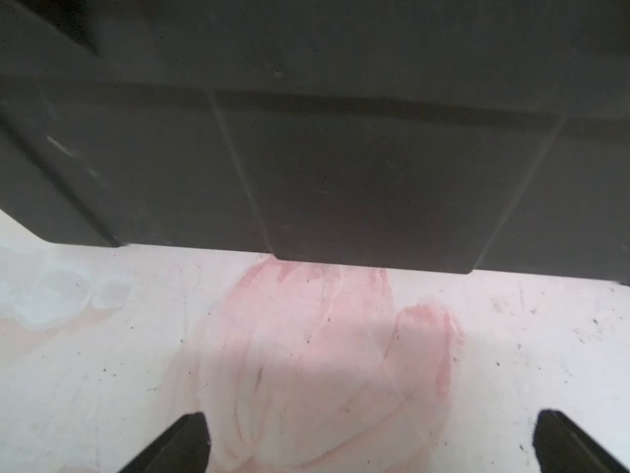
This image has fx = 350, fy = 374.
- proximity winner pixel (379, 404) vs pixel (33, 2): Pixel (33, 2).
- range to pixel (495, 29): 6.0 cm.
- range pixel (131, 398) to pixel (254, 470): 5.7 cm.
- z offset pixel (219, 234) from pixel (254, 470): 3.1 cm.
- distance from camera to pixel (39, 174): 13.5 cm.
